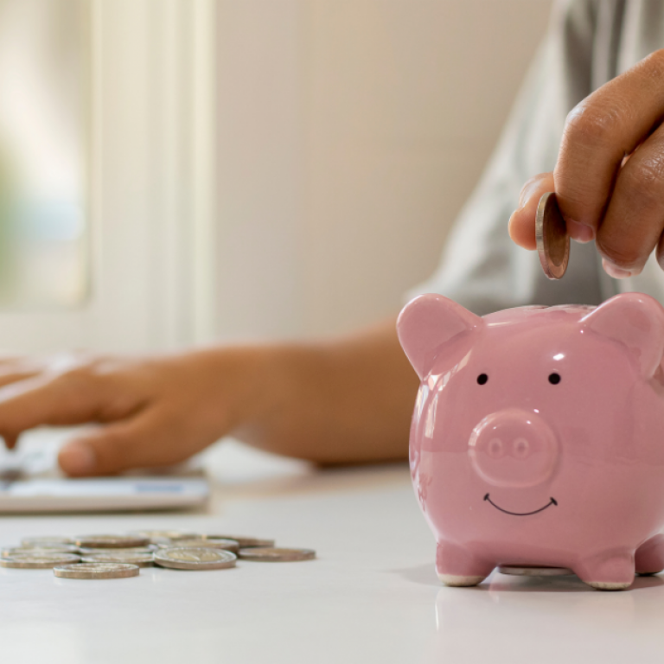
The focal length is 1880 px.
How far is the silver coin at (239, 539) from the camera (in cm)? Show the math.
Edges: (206, 538), (274, 544)
Real span ≈ 2.3 cm
Span in pixels = √((274 - 206)² + (544 - 538)²) = 68 px
Depth = focal length · real span / span in pixels = 1880 · 2.3 / 68 = 63.6 cm
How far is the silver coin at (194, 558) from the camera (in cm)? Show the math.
Edges: (153, 557), (236, 557)
Real span ≈ 2.6 cm
Span in pixels = 236 - 153 = 83 px
Depth = focal length · real span / span in pixels = 1880 · 2.6 / 83 = 58.9 cm
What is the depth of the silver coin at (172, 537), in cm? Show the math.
Edges: (136, 535), (201, 535)
Real span ≈ 2.3 cm
Span in pixels = 201 - 136 = 65 px
Depth = focal length · real span / span in pixels = 1880 · 2.3 / 65 = 66.5 cm
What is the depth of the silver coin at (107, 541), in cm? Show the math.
Edges: (76, 541), (149, 541)
Real span ≈ 2.5 cm
Span in pixels = 149 - 76 = 73 px
Depth = focal length · real span / span in pixels = 1880 · 2.5 / 73 = 64.4 cm
